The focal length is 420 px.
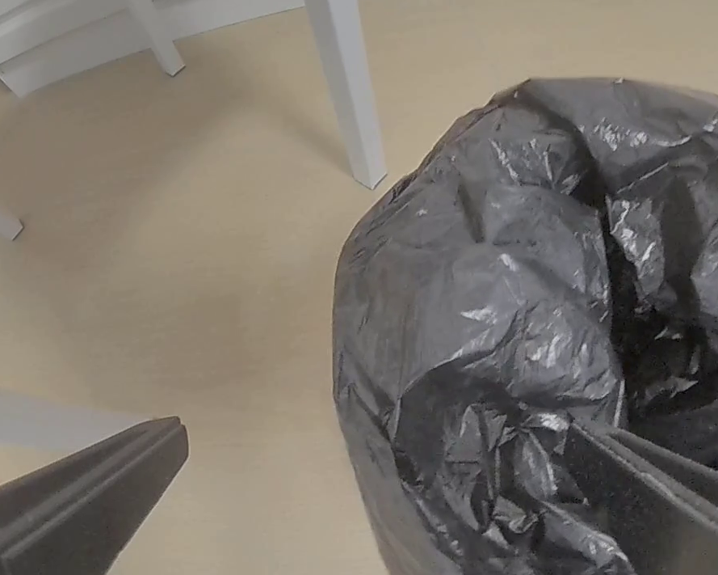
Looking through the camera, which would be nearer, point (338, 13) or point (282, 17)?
point (338, 13)

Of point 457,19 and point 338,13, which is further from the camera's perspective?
point 457,19

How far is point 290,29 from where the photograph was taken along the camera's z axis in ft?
1.75

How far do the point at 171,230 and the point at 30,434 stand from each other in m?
0.27

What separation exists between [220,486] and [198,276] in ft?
0.66

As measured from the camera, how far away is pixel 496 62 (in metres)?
0.46

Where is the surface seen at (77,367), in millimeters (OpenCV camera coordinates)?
(-301, 94, 402)

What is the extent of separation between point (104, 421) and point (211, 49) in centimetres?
52.3

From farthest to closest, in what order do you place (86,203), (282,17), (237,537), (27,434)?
(282,17), (86,203), (237,537), (27,434)

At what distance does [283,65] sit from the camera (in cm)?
50.6

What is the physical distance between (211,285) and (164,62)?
0.36m

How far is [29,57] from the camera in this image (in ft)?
1.73

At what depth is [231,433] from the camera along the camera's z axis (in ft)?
1.18

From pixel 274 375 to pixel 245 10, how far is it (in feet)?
1.74

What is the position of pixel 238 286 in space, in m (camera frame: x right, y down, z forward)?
(-0.118, 0.001, 0.405)

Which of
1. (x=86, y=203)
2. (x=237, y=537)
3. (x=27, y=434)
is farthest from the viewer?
(x=86, y=203)

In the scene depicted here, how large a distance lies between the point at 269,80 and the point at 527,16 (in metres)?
0.37

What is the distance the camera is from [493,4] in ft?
1.62

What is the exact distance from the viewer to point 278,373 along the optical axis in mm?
370

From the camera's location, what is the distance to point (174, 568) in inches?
12.77

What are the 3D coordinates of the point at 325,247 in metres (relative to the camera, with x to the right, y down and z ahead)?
(-0.032, -0.039, 0.404)

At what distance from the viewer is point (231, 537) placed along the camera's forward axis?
0.33m
